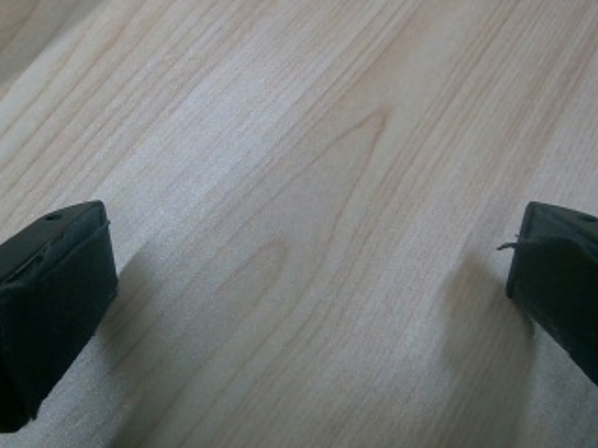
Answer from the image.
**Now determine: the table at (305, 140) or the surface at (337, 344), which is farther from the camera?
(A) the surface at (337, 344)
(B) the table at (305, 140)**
(B)

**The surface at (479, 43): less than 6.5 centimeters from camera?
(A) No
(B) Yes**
(A)

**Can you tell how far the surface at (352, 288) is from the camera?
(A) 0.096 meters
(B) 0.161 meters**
(A)

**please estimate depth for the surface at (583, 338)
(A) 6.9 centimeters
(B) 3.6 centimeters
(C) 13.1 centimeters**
(A)

